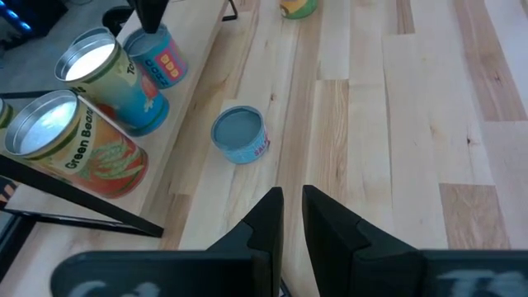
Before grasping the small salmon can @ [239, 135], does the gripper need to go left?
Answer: Yes.
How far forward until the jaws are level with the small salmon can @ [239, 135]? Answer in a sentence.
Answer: Along where the gripper points, the separation between its tips and the small salmon can @ [239, 135] is 214 mm.
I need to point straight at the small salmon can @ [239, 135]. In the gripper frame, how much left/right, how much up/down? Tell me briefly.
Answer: You'd move 43 mm to the left and 37 mm down.
